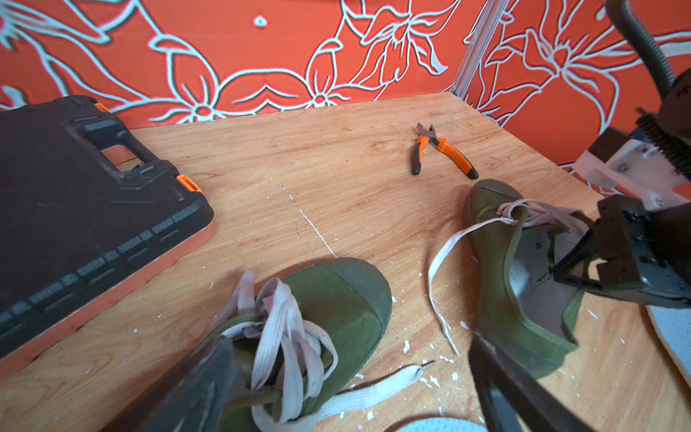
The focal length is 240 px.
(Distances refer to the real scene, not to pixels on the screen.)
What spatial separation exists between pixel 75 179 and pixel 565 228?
19.51 inches

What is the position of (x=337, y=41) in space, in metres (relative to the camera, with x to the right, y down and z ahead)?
(-0.024, -0.315, 0.486)

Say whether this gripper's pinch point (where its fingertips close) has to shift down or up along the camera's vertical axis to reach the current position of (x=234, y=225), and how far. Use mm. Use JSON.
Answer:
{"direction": "up", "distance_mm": 31}

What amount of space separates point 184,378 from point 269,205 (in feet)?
0.874

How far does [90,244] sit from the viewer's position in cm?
19.6

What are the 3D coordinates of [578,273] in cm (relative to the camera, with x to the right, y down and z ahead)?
(23.6, 6.3, 24.9)

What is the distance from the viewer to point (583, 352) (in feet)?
0.860

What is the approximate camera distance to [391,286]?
0.277 meters

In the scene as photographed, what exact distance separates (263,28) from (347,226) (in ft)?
1.144

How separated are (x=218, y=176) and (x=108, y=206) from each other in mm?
136

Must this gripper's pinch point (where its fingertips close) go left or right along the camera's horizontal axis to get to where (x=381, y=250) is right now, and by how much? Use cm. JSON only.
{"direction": "right", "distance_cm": 4.0}

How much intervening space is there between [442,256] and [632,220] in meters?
0.168

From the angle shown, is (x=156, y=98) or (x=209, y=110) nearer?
(x=156, y=98)

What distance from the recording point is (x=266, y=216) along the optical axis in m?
0.314

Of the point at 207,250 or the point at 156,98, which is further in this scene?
the point at 156,98

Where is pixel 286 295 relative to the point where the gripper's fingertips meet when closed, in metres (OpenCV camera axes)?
(-0.042, 0.003, 0.064)

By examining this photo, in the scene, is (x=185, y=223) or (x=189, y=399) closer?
(x=189, y=399)

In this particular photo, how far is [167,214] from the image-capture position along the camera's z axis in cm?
22.7

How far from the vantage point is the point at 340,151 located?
432 millimetres

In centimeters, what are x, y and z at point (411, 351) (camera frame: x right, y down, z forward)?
(6.0, 12.9, 23.6)

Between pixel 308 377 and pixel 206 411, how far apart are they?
0.195 feet

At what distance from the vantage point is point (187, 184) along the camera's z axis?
0.840ft

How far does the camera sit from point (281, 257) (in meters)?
0.280

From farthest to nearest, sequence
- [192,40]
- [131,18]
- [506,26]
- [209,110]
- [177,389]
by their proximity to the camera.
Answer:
[506,26]
[209,110]
[192,40]
[131,18]
[177,389]

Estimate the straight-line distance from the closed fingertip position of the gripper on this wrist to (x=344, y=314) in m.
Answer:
0.111

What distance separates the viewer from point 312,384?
0.133 m

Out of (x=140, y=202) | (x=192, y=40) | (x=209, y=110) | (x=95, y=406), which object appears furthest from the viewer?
(x=209, y=110)
